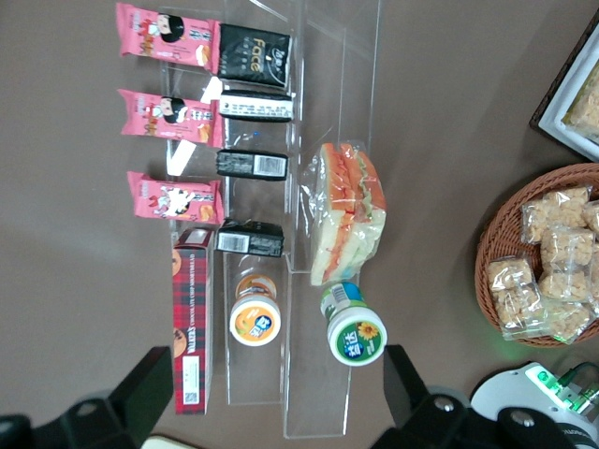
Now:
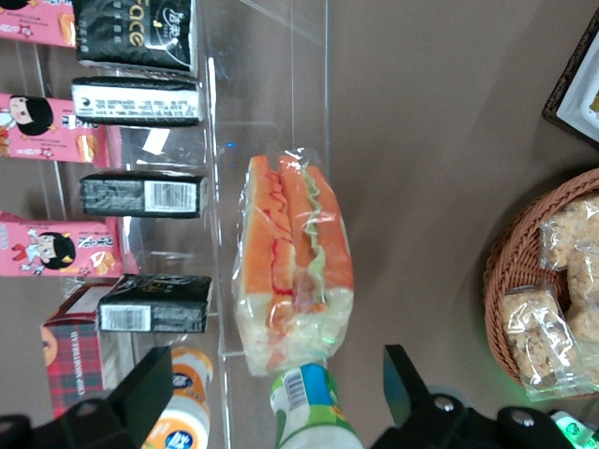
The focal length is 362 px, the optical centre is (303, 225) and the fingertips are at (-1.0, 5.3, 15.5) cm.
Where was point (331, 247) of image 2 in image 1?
[374, 192]
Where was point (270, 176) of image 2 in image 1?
[335, 155]
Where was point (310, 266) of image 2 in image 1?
[363, 200]
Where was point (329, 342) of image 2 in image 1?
[369, 250]
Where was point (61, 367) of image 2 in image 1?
[181, 277]
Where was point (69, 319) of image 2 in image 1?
[188, 246]
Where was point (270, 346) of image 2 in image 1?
[333, 252]
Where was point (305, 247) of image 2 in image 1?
[360, 192]
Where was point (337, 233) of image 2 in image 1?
[377, 187]
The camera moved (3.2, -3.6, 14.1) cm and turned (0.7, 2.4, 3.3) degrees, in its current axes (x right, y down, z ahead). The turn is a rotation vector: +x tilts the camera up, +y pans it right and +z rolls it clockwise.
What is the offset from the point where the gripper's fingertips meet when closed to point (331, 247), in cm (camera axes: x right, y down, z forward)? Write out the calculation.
In image 1: (374, 192)
Lens distortion: small
Corrected for the turn = (374, 192) rotated by (-0.7, -2.4, -3.3) degrees = (356, 193)
Parallax in y = 193 - 247 = -54 px
Pixels from centre = 193 - 225 = -32 px
Depth = (focal length × move down - pixels from centre × move ahead) / parallax = (362 × (-3.6) - (-32) × 14.1) / (-54) = (-1303.2 - (-451.2)) / (-54) = -852 / (-54) = 15.8 cm
Right of the camera = (x - centre x) × depth / focal length = (331 - 303) × 15.8 / 362 = 1.2 cm
Down from the camera = (y - centre y) × depth / focal length = (247 - 225) × 15.8 / 362 = 1.0 cm
Offset = (right, down, depth) - fingertips = (1.2, 1.0, 15.8) - (-1.0, 5.3, 15.5) = (2.2, -4.3, 0.3) cm
Is that point where the fingertips would close? no
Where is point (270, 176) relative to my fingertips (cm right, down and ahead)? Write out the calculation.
In image 1: (335, 155)
Lens distortion: small
Corrected for the turn = (335, 155) rotated by (-0.7, -2.4, -3.3) degrees = (316, 158)
Parallax in x = 316 - 270 = 46 px
Pixels from centre = 316 - 303 = 13 px
Depth = (focal length × move right - pixels from centre × move ahead) / parallax = (362 × 3.2 - 13 × 14.1) / 46 = (1158.4 - 183.3) / 46 = 975.1 / 46 = 21.2 cm
Right of the camera = (x - centre x) × depth / focal length = (270 - 303) × 21.2 / 362 = -1.9 cm
Down from the camera = (y - centre y) × depth / focal length = (176 - 225) × 21.2 / 362 = -2.9 cm
Offset = (right, down, depth) - fingertips = (-1.9, -2.9, 21.2) - (-1.0, 5.3, 15.5) = (-0.9, -8.2, 5.7) cm
Is that point where the fingertips would close? no
